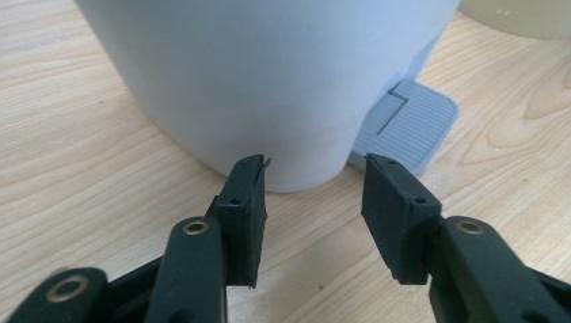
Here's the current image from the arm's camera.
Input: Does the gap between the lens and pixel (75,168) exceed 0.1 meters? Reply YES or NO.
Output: YES
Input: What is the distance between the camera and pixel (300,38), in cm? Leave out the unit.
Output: 8.6
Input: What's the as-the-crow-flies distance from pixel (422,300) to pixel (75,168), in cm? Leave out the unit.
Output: 20.2
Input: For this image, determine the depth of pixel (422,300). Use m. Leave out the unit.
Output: 0.139
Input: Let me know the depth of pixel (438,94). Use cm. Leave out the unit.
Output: 16.9
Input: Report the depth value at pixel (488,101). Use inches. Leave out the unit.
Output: 8.3
